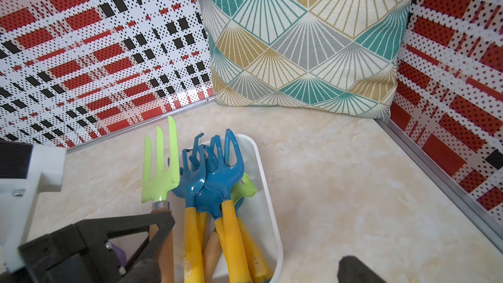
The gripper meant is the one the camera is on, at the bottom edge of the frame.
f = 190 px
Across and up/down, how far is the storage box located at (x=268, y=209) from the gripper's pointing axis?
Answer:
right: 28 millimeters; down: 78 millimeters
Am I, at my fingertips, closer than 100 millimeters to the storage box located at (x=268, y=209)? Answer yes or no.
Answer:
no
